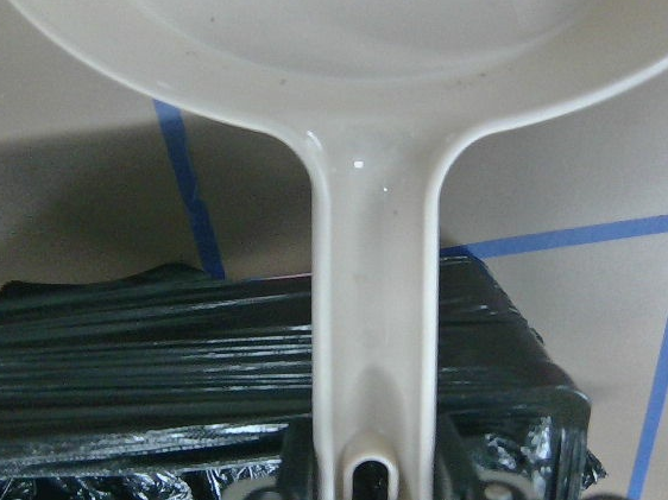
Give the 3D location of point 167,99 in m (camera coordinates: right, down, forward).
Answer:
(-0.039, -0.035, 0.129)

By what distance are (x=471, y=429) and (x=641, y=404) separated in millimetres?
208

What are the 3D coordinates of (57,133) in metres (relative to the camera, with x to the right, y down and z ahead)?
(-0.118, -0.050, 0.234)

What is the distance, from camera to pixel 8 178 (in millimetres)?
243

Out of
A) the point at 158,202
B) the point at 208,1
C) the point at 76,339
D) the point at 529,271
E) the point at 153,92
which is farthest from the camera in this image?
the point at 529,271

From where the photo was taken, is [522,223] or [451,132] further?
[522,223]

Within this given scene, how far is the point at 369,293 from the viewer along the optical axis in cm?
13.5

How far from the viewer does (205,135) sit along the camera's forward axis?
0.24 metres

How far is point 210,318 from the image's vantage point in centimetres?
23.6

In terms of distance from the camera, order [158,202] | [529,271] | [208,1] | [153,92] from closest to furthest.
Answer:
[153,92]
[208,1]
[158,202]
[529,271]

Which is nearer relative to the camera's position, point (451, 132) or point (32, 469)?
point (451, 132)

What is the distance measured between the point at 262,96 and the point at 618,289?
0.22 meters

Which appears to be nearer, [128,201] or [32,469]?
[32,469]

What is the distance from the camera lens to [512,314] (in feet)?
0.72

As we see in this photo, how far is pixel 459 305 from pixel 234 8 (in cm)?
13.8

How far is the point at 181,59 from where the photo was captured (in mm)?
161

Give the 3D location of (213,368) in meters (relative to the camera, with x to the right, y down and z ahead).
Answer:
(-0.045, 0.044, 0.205)

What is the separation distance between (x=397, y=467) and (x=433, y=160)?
0.246 ft

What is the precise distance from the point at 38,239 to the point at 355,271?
0.19 metres

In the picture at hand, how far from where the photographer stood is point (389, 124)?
13.5cm

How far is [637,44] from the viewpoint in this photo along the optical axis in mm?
142

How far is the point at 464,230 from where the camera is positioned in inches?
10.48

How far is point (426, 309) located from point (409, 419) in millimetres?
27
